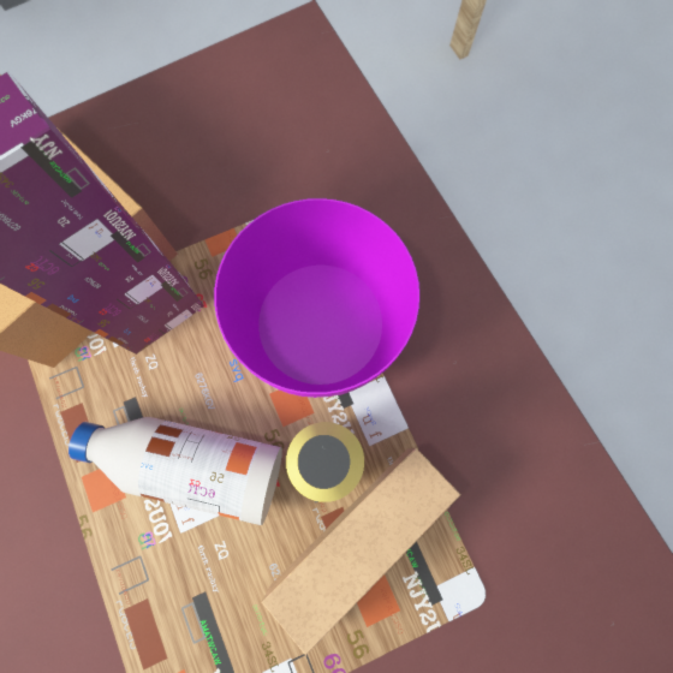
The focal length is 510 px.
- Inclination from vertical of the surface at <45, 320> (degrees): 0°
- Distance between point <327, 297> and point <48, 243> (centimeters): 23.7 cm
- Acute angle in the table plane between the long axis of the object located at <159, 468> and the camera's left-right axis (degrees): 13°
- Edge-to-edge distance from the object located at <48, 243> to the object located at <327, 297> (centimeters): 3.2 cm
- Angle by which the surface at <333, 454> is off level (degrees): 0°
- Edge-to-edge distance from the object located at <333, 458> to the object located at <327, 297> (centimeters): 1.9 cm
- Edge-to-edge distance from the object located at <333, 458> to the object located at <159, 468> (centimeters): 1.2 cm
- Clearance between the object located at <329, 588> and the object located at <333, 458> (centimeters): 1.3 cm
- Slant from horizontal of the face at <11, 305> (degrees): 0°
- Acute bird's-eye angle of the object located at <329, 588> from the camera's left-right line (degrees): 43°
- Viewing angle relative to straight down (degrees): 13°
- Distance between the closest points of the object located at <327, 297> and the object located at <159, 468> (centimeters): 4.4 cm
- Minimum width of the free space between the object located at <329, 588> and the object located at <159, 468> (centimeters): 3.8 cm
